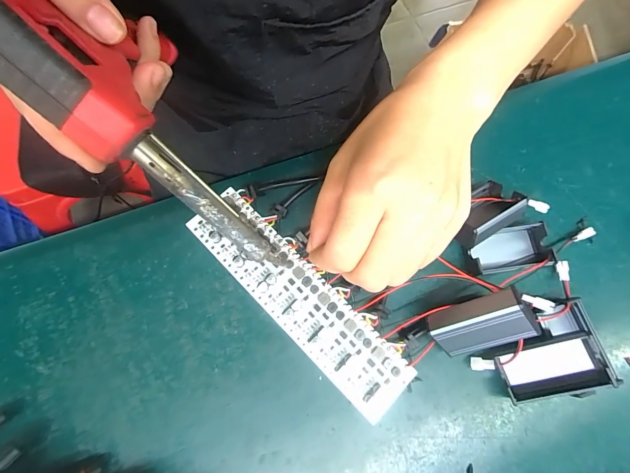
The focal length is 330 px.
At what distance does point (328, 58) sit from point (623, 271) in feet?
0.923

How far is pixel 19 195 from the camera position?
611 millimetres

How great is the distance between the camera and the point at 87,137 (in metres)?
0.144

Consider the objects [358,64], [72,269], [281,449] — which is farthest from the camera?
[358,64]

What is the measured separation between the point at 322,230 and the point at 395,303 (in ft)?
0.232

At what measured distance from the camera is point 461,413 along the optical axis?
0.665 ft

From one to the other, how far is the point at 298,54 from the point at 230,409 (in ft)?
0.901

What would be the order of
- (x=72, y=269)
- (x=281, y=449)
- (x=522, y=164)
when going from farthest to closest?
(x=522, y=164) → (x=72, y=269) → (x=281, y=449)

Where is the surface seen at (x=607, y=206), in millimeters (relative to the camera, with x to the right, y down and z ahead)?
(210, -21, 237)

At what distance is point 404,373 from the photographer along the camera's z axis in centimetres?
20.3

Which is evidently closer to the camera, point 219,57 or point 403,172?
point 403,172

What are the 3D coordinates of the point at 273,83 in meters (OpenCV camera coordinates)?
(-0.037, -0.137, 0.295)

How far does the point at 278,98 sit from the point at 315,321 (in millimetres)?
214

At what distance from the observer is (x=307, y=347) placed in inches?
8.18

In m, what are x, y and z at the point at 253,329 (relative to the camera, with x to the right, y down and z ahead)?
(-0.040, 0.061, 0.215)

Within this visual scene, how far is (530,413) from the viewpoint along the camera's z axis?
0.665 feet

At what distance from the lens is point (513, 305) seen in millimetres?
170

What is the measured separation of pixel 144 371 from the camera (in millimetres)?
208

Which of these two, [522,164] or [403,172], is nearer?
[403,172]

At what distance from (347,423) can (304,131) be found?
27.7cm

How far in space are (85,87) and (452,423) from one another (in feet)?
0.850

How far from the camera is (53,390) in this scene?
20.3 centimetres

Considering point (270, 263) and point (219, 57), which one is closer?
point (270, 263)
